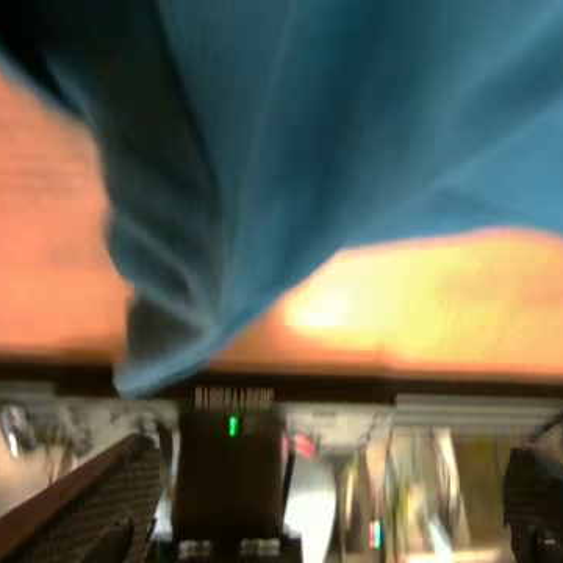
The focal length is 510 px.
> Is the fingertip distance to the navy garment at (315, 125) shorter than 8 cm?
No
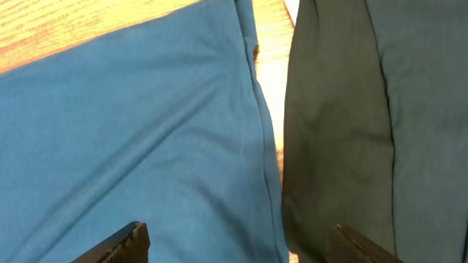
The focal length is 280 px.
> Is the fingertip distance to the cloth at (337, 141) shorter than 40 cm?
Yes
